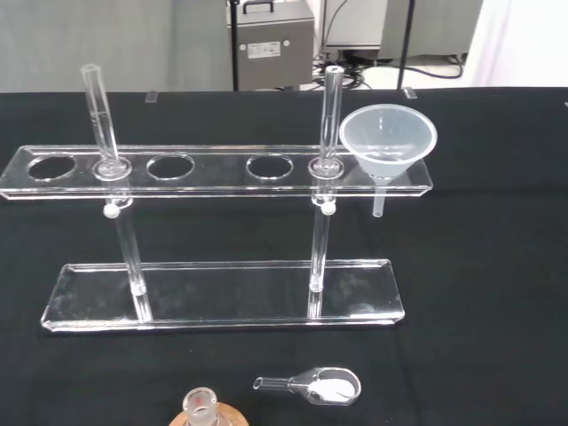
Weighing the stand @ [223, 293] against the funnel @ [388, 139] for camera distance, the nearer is the funnel.
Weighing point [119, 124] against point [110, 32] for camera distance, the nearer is point [119, 124].
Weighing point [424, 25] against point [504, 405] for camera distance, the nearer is point [504, 405].
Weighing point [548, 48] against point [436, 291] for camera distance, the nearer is point [436, 291].
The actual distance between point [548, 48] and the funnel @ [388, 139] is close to 103.4 cm.
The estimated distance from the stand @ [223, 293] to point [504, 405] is 32.5 cm.
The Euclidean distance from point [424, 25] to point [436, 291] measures 187.3 cm.
